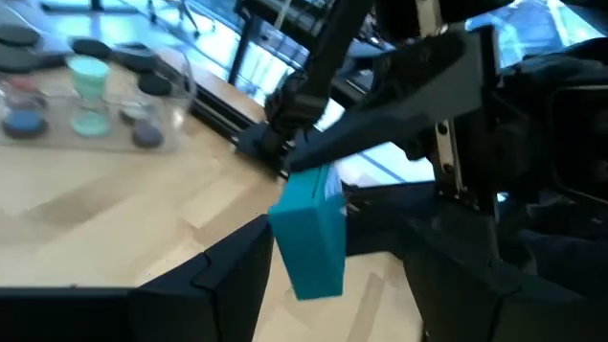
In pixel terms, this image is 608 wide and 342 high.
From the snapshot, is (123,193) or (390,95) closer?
(390,95)

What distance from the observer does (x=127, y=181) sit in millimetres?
418

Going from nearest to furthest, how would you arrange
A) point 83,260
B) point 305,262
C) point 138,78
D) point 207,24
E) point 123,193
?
1. point 305,262
2. point 83,260
3. point 123,193
4. point 138,78
5. point 207,24

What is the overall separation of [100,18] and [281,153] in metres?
2.646

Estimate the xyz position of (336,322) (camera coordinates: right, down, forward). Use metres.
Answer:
(0.041, 0.191, 0.387)

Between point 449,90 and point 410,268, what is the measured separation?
7.0 centimetres

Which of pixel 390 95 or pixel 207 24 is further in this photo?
pixel 207 24

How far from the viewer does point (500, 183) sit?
0.144 m

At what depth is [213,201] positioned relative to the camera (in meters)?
0.453

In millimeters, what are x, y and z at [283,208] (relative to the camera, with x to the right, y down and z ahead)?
(-6, 11, 93)

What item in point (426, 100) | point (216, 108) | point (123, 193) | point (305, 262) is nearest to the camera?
point (305, 262)

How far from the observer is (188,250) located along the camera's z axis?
0.379 m

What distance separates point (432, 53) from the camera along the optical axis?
0.128 meters

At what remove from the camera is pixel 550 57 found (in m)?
0.153

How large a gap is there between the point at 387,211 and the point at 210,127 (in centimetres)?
49.5

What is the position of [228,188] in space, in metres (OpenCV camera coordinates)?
(-0.118, 0.027, 0.485)

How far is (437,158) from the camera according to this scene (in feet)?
0.546

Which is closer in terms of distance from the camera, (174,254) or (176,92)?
(174,254)

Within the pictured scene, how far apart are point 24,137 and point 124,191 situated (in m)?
0.141

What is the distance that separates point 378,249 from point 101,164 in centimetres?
42.2

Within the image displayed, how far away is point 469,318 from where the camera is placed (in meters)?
0.066

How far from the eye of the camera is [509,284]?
0.061 metres
